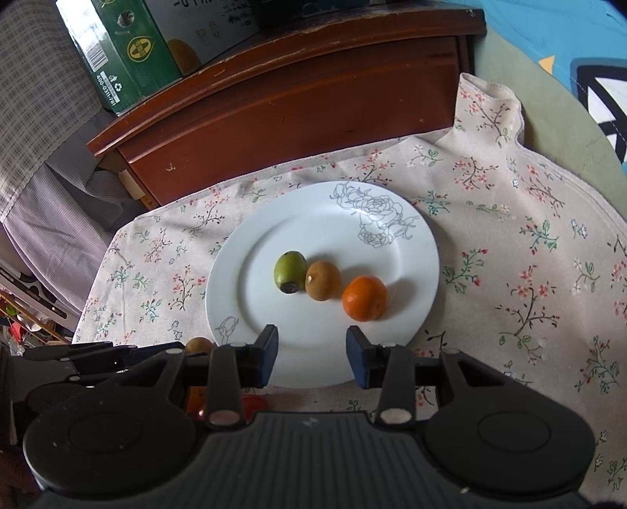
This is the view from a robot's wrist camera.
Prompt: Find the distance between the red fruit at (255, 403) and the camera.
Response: 18.7 cm.

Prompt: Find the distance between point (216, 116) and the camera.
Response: 28.5 cm.

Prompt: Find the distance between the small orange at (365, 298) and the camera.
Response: 19.4 cm.

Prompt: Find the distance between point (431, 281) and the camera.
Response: 20.1 cm.

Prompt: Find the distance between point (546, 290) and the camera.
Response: 17.4 cm.

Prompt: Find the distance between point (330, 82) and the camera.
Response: 25.9 cm.

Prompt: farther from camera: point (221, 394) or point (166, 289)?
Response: Point (166, 289).

